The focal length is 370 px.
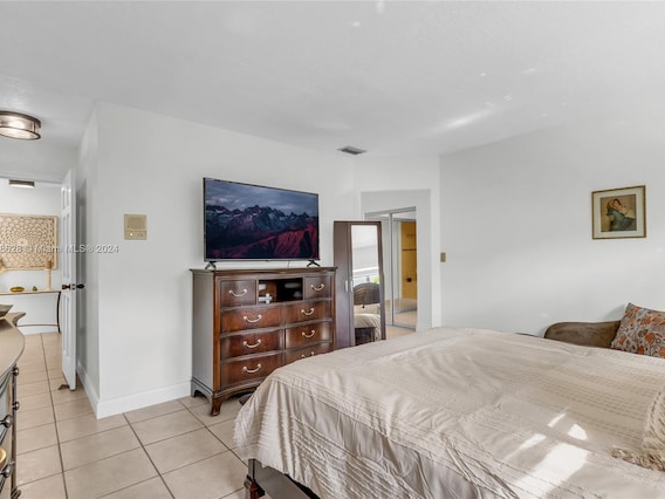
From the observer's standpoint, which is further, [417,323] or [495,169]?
[417,323]

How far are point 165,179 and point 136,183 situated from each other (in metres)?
0.24

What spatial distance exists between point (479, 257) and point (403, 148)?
1533 mm

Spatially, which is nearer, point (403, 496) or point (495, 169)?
point (403, 496)

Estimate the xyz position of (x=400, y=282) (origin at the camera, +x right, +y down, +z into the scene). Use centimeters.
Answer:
(117, 57, 620)

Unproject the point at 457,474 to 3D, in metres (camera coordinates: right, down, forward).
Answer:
(0.33, 0.60, 0.96)

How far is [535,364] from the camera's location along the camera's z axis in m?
1.72

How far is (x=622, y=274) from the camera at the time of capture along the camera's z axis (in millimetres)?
3082

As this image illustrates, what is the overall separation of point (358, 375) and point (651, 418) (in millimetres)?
964

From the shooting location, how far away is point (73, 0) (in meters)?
1.80

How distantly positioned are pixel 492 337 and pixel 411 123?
2101 millimetres

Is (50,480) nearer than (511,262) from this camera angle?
Yes

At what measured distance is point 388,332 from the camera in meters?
5.72

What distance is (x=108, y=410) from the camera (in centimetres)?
293

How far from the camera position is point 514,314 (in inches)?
150

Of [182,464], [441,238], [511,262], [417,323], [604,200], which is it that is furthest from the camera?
[417,323]

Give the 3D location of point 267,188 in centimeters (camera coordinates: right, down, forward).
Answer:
(-64, -61, 368)

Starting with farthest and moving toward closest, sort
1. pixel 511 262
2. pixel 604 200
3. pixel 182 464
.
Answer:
pixel 511 262
pixel 604 200
pixel 182 464

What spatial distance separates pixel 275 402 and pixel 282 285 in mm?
1999

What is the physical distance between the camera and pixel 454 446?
102 cm

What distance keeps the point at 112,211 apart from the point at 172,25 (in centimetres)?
163

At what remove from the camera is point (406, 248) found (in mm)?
6141

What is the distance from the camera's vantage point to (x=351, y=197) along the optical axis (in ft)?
15.3
